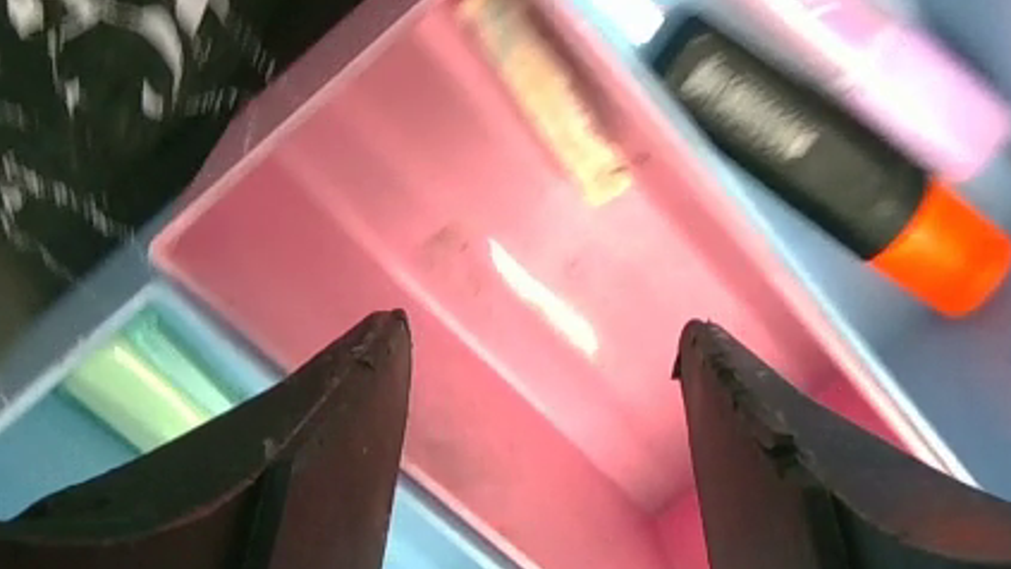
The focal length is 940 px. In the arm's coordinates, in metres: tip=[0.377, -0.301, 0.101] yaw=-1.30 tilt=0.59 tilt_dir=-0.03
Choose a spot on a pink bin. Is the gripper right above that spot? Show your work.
Pink bin: at (388, 178)
Where the gripper would land: (484, 186)
Offset right in the picture ~ -0.023 m
Offset up in the picture ~ 0.003 m
Picture right, in the arm's axes = (cos(yaw), sin(yaw)) = (cos(-1.30), sin(-1.30)) = (0.267, -0.964)
Picture up, in the arm's axes = (-sin(yaw), cos(yaw)) = (0.964, 0.267)
Move = offset right * picture right + offset up * picture up = -0.023 * (0.267, -0.964) + 0.003 * (0.964, 0.267) = (-0.003, 0.023) m
Goal = tip + move = (0.377, -0.301) + (-0.003, 0.023) = (0.374, -0.278) m
Distance to move = sqrt((-0.003)**2 + 0.023**2) = 0.023 m
Lined up (within 0.02 m)? 0.023 >= 0.02, so no
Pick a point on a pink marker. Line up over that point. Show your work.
Pink marker: at (892, 75)
Where the gripper would land: (484, 186)
Offset right in the picture ~ 0.090 m
Offset up in the picture ~ 0.029 m
Picture right, in the arm's axes = (cos(yaw), sin(yaw)) = (cos(-1.30), sin(-1.30)) = (0.267, -0.964)
Picture up, in the arm's axes = (-sin(yaw), cos(yaw)) = (0.964, 0.267)
Move = offset right * picture right + offset up * picture up = 0.090 * (0.267, -0.964) + 0.029 * (0.964, 0.267) = (0.052, -0.079) m
Goal = tip + move = (0.377, -0.301) + (0.052, -0.079) = (0.429, -0.380) m
Distance to move = sqrt(0.052**2 + (-0.079)**2) = 0.095 m
Lined up before moving (within 0.02 m)? 0.095 >= 0.02, so no
